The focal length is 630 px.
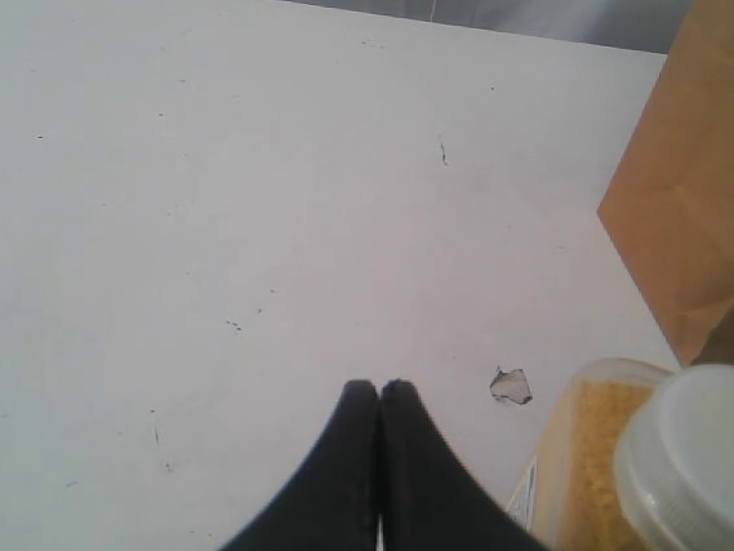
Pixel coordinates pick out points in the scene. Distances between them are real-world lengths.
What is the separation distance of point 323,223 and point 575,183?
198mm

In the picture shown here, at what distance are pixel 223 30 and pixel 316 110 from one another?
164 mm

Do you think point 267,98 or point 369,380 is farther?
point 267,98

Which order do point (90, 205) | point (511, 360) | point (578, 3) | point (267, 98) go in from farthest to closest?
point (578, 3)
point (267, 98)
point (90, 205)
point (511, 360)

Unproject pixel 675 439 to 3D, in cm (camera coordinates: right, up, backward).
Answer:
(5.4, -2.9, -11.3)

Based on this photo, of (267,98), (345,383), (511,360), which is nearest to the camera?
(345,383)

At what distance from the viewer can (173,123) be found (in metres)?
0.460

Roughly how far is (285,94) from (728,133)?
0.328 metres

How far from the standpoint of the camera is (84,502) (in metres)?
0.250

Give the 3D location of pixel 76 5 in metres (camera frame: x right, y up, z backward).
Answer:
(-0.268, 0.249, -0.587)

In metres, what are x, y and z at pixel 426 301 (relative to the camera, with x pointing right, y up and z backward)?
(0.033, -0.014, -0.355)

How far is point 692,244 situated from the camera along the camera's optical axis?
0.329 m

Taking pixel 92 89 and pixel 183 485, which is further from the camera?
pixel 92 89

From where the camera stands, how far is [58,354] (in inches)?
11.75

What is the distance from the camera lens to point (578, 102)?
572 millimetres

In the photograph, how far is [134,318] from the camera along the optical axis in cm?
32.0

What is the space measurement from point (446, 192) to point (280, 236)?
126 millimetres

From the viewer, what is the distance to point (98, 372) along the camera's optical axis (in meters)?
0.294

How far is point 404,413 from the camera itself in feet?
0.333

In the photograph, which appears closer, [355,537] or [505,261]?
[355,537]

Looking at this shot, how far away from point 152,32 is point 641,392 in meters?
0.545

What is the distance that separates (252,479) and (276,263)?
133 mm

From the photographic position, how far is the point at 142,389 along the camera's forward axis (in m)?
0.290
